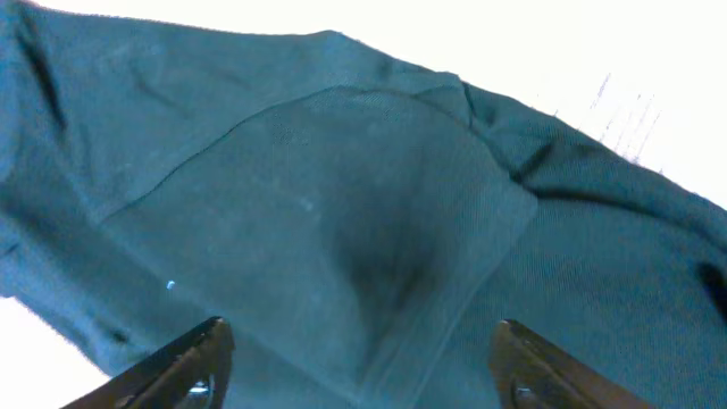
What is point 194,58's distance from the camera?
0.197 m

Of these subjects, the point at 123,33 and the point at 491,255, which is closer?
the point at 491,255

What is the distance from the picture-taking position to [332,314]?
0.174m

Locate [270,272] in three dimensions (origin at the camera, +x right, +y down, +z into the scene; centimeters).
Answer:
(-4.3, 3.4, 18.0)

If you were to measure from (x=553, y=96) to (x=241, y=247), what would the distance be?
157mm

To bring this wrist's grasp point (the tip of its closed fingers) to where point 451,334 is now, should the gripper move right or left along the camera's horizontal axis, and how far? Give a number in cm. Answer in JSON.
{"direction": "right", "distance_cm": 4.1}

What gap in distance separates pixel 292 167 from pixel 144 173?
87mm

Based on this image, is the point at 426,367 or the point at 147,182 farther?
the point at 147,182

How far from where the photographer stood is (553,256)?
152mm

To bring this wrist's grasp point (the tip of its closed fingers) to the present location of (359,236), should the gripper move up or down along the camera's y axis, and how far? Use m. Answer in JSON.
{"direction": "up", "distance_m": 0.019}

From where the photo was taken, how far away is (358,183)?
174 millimetres

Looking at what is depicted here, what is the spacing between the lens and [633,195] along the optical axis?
0.141 meters

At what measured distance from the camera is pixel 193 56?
0.197 m

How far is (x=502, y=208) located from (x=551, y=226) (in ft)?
0.067

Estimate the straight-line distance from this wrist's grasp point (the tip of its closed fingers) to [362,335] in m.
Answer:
0.082

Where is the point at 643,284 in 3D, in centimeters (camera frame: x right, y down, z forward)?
(11.1, 3.2, 14.3)

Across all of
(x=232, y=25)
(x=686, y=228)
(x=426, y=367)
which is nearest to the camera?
(x=686, y=228)

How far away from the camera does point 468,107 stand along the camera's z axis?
0.159 m

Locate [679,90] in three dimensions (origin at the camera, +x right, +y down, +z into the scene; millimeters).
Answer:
(120, -42, 138)

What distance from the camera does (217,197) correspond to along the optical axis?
18.8 cm

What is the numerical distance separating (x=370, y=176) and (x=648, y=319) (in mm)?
126

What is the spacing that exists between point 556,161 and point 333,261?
0.106 meters

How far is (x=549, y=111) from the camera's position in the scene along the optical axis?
0.151m

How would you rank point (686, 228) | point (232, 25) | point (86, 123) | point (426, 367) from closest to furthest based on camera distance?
point (686, 228)
point (426, 367)
point (232, 25)
point (86, 123)

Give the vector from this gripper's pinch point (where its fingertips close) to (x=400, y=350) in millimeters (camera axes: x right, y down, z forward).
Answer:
(19, 33, 75)

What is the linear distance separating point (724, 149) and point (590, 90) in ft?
0.166
